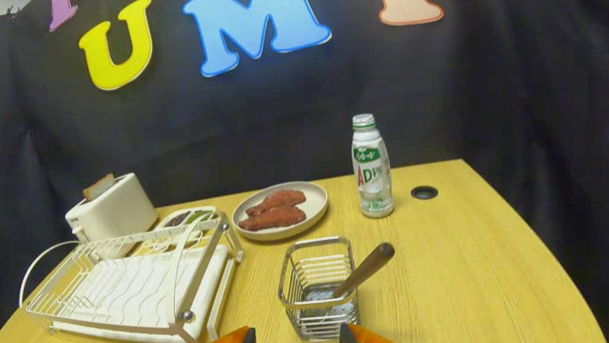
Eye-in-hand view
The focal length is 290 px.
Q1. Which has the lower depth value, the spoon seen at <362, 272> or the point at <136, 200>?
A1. the spoon seen at <362, 272>

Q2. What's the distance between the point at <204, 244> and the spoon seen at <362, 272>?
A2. 426 mm

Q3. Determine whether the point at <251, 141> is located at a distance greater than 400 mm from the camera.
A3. yes

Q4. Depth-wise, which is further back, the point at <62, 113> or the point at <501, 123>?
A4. the point at <62, 113>

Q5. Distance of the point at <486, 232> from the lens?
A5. 395 mm

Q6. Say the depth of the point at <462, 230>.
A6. 418 mm

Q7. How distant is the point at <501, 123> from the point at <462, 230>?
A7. 440 mm

